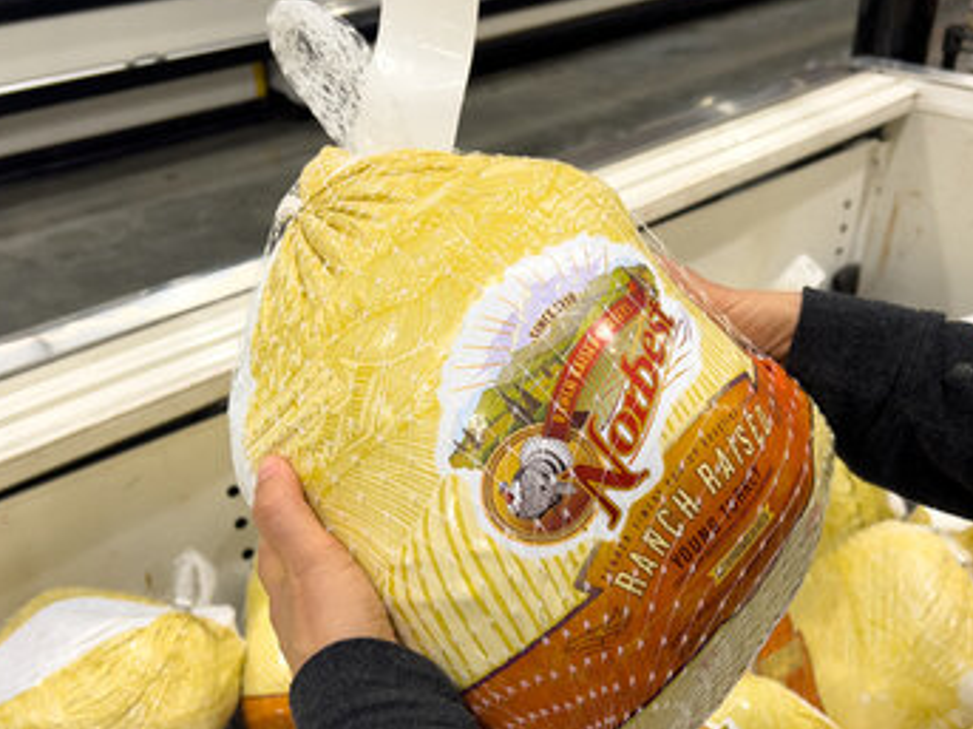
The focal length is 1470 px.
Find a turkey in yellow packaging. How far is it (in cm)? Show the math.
Pixel: (531, 446)
Edges: (310, 163), (719, 702)
Apparent span = sqrt((719 - 310)^2 + (702 - 163)^2) = 677 px
Actual span: about 32.9 cm
Distance = focal length * actual span / apparent span = 1470 * 32.9 / 677 = 71.4 cm
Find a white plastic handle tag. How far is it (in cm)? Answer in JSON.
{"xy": [418, 60], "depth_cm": 81.1}
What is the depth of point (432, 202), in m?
0.744
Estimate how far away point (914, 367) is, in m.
0.865
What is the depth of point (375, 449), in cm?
71.3
